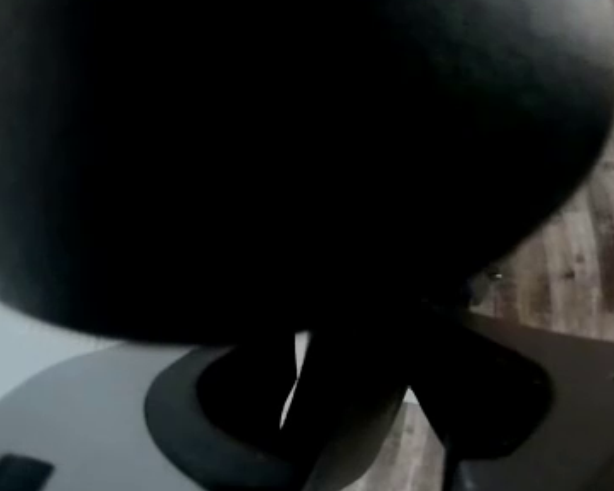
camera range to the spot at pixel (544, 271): 71.0 cm.
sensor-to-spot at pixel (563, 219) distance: 68.5 cm.
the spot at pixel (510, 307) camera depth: 77.1 cm.
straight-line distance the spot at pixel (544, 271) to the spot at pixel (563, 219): 22.3 cm.
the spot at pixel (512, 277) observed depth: 78.8 cm.
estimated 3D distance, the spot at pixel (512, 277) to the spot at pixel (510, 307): 11.5 cm.
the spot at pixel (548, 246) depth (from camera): 71.4 cm.
